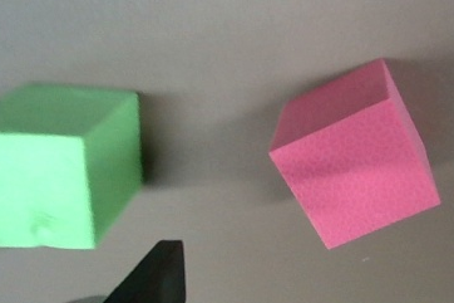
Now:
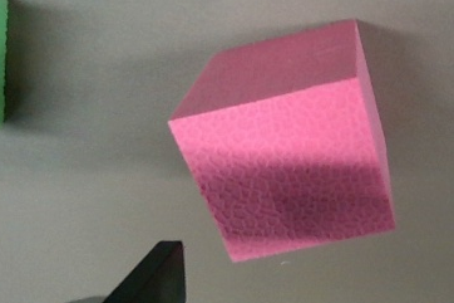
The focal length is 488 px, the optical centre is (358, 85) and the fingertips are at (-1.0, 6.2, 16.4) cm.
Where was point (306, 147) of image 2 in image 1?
[365, 153]
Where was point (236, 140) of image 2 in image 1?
[316, 157]
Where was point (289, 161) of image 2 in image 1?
[355, 165]
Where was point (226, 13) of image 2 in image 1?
[288, 72]
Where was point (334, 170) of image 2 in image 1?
[387, 166]
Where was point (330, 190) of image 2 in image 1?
[387, 181]
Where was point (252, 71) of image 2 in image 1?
[316, 108]
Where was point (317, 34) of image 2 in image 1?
[357, 74]
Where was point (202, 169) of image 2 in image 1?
[296, 182]
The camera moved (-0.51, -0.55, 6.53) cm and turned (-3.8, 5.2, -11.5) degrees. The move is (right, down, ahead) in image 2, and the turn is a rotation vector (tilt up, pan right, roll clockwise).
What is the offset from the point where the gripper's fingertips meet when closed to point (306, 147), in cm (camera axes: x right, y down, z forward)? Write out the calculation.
In image 1: (365, 153)
Lens distortion: small
Corrected for the turn = (365, 153) rotated by (3.8, -5.2, 11.5) degrees = (311, 116)
Shift in y = 116 - 147 = -31 px
Pixels from centre = 116 - 85 = 31 px
Depth = (focal length × move down - pixels from centre × move ahead) / shift = (488 × (-0.55) - 31 × 6.53) / (-31) = (-268.4 - 202.43) / (-31) = -470.83 / (-31) = 15.2 cm
Right of the camera = (x - centre x) × depth / focal length = (306 - 358) × 15.2 / 488 = -1.6 cm
Down from the camera = (y - centre y) × depth / focal length = (147 - 85) × 15.2 / 488 = 1.9 cm
From the fingertips = (right, down, depth) - fingertips = (-1.6, 1.9, 15.2) - (-1.0, 6.2, 16.4) = (-0.6, -4.3, -1.2) cm
Would the fingertips close on that exact spot? no
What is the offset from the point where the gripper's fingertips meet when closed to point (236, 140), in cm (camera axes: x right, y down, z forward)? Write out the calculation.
In image 1: (316, 157)
Lens distortion: small
Corrected for the turn = (316, 157) rotated by (3.8, -5.2, 11.5) degrees = (261, 111)
Shift in y = 111 - 140 = -29 px
Pixels from centre = 111 - 85 = 26 px
Depth = (focal length × move down - pixels from centre × move ahead) / shift = (488 × (-0.55) - 26 × 6.53) / (-29) = (-268.4 - 169.78) / (-29) = -438.18 / (-29) = 15.1 cm
Right of the camera = (x - centre x) × depth / focal length = (236 - 358) × 15.1 / 488 = -3.8 cm
Down from the camera = (y - centre y) × depth / focal length = (140 - 85) × 15.1 / 488 = 1.7 cm
From the fingertips = (right, down, depth) - fingertips = (-3.8, 1.7, 15.1) - (-1.0, 6.2, 16.4) = (-2.8, -4.5, -1.3) cm
Would the fingertips close on that exact spot? no
